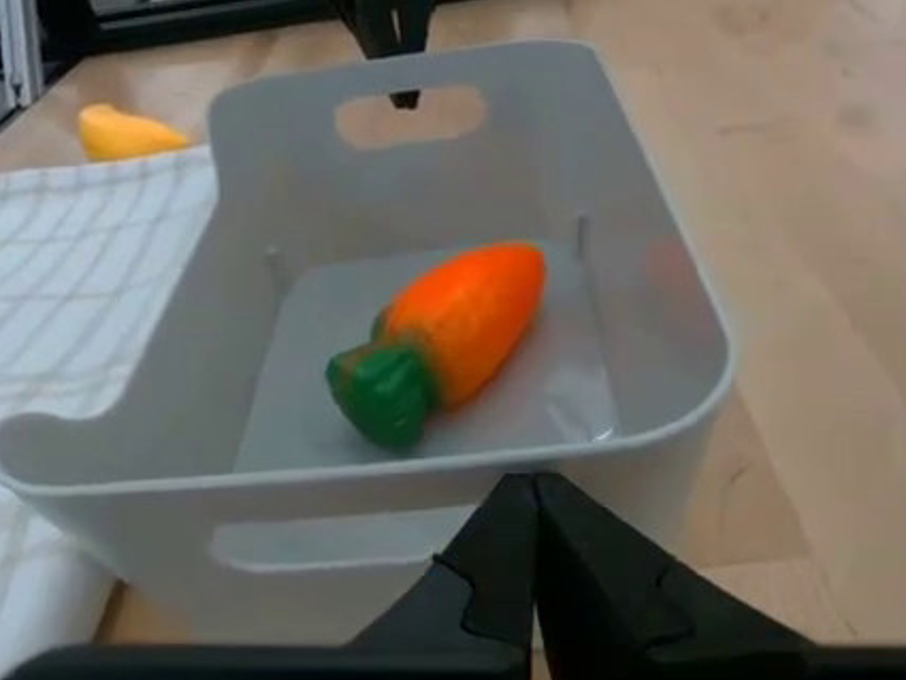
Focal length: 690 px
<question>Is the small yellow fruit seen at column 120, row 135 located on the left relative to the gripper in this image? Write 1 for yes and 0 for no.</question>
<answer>1</answer>
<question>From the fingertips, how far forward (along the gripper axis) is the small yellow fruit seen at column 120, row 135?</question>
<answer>30.1 cm</answer>
